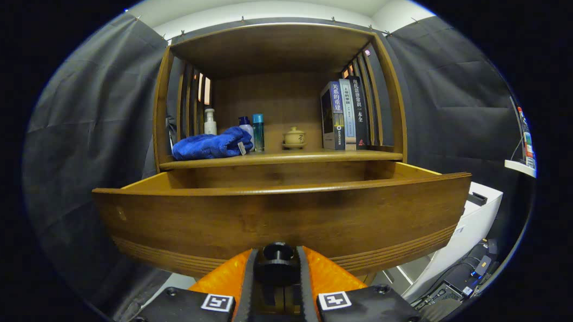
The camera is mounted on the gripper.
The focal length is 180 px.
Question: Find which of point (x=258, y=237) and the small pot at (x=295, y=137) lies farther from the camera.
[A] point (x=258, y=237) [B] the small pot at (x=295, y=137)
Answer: [B]

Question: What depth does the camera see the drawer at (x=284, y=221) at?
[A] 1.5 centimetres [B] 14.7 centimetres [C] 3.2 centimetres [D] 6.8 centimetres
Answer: [B]

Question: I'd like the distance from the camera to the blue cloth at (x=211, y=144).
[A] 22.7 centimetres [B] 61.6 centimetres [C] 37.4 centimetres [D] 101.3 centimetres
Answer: [C]

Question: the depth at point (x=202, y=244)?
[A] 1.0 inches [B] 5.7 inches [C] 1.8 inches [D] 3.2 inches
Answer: [B]

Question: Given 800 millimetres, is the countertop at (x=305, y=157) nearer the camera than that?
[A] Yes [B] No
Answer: [A]

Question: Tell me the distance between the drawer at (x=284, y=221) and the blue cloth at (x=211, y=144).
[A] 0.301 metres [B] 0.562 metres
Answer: [A]

